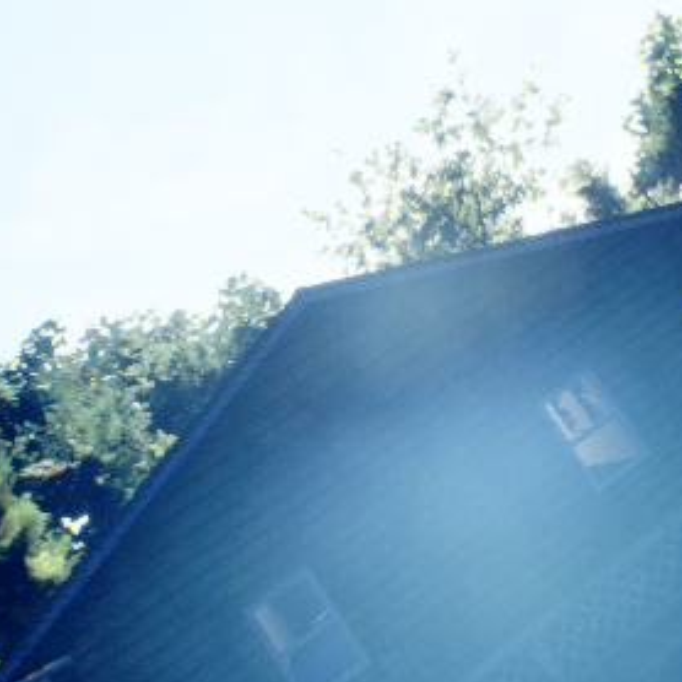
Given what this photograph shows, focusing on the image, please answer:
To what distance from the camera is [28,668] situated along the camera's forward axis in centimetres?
1062

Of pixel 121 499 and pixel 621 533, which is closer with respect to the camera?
pixel 621 533

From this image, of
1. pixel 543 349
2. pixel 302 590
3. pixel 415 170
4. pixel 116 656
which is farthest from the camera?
pixel 415 170

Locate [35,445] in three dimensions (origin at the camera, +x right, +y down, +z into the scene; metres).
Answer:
(-18.98, 6.81, 52.98)

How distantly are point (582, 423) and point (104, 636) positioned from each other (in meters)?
12.5

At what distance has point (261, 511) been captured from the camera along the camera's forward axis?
36.1ft

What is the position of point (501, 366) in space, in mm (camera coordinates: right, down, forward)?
(2441, 402, 11415)

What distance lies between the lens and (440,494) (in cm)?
1104

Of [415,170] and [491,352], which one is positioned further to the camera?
[415,170]

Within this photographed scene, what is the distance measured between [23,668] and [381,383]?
234 inches

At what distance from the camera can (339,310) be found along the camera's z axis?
38.0 ft

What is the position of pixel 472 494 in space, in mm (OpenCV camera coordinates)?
(1939, 2221, 11039)

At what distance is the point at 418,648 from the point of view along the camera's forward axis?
1062 cm

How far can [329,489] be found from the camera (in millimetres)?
11062

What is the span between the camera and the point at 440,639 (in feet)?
34.9

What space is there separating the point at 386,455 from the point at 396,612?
7.11 feet

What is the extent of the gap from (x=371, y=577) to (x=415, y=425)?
7.24ft

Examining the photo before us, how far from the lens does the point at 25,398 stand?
5410 cm

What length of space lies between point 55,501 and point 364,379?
141ft

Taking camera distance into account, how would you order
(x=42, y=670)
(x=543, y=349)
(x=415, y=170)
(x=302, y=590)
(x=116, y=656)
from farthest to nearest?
(x=415, y=170), (x=302, y=590), (x=42, y=670), (x=543, y=349), (x=116, y=656)

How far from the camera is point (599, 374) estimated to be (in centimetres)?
1138

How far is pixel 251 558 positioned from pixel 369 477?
1931mm

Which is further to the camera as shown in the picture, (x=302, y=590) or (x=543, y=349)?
(x=302, y=590)
